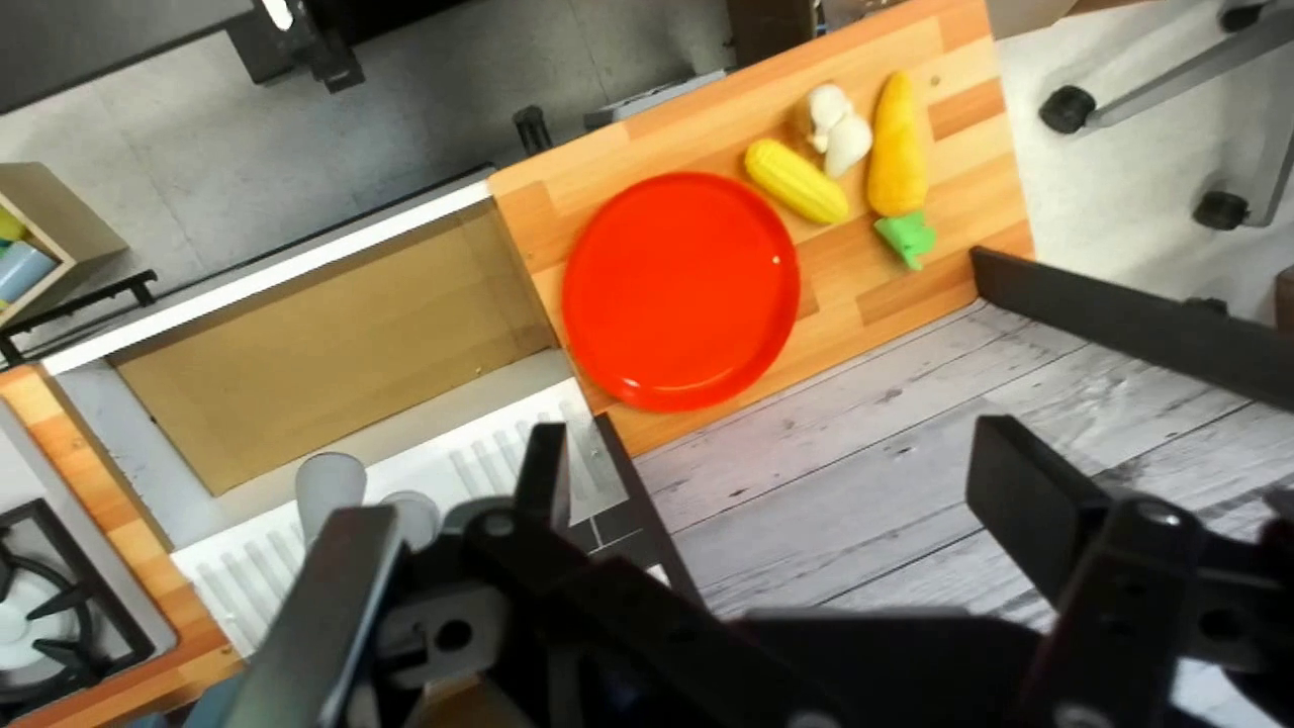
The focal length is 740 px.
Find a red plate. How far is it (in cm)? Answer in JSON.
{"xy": [680, 286], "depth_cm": 55.5}
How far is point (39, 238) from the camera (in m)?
0.843
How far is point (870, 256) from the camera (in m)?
0.583
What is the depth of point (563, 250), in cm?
53.5
